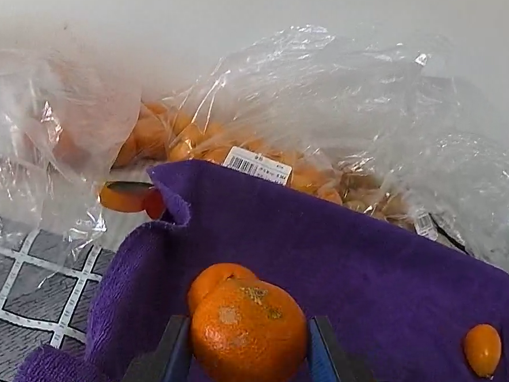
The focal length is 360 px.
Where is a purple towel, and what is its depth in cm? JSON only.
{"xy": [370, 273], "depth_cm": 27.4}
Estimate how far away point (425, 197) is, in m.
0.323
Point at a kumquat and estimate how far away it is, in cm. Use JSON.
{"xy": [482, 349], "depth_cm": 21.1}
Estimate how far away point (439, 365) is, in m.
0.214
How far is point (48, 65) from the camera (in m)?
0.229
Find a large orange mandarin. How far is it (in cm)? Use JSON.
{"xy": [249, 339], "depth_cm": 10.2}
